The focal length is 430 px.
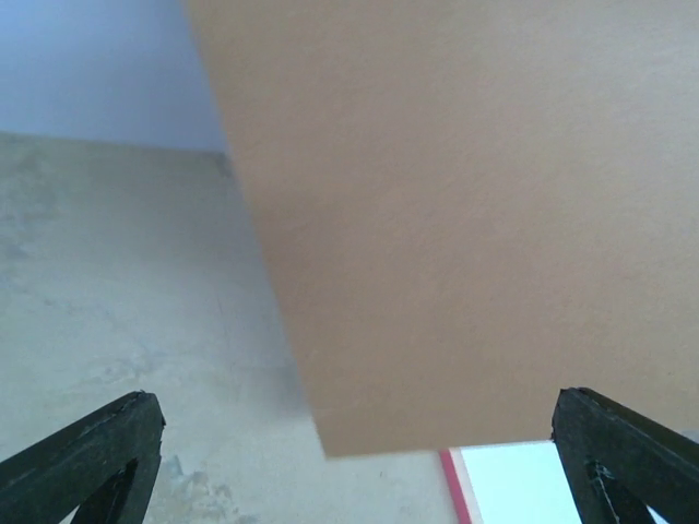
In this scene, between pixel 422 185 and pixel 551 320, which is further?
pixel 551 320

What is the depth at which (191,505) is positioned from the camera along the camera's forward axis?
0.345 metres

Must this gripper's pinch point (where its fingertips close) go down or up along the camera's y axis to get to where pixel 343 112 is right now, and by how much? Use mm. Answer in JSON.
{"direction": "up", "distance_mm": 109}

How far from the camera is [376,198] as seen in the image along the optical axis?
0.757ft

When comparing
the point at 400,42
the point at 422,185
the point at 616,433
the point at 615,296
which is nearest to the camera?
the point at 616,433

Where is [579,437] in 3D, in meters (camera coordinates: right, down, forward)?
(0.045, 0.035, 0.084)

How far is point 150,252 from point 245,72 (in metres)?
0.304

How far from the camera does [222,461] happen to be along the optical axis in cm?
37.1

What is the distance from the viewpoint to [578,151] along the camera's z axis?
216 millimetres

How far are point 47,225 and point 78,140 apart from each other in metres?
0.126

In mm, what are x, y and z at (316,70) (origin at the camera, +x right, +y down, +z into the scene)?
(-17, -93, 206)

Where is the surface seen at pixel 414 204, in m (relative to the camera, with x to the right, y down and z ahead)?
(0.034, -0.032, 0.231)

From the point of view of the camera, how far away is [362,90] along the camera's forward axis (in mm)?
208

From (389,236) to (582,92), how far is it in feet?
0.389

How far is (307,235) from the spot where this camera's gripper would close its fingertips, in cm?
15.7

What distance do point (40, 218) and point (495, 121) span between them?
0.441m

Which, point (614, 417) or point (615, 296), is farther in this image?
point (615, 296)

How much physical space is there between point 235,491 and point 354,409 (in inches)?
6.05

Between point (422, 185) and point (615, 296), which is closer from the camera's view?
point (422, 185)

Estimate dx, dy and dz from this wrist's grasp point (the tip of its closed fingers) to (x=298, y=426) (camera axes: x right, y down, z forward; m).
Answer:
(-0.052, 0.124, 0.317)

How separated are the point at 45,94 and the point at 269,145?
1.202 feet

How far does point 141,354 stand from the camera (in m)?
0.393

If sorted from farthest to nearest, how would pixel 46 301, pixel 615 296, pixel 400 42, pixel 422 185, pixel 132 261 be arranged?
pixel 132 261 > pixel 46 301 > pixel 615 296 > pixel 422 185 > pixel 400 42

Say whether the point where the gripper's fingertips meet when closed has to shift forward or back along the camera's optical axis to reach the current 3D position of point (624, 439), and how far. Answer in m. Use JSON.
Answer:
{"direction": "back", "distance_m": 0.025}

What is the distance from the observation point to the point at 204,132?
21.05 inches

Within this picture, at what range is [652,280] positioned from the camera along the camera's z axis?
0.244 metres

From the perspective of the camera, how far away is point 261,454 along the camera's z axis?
1.267 feet
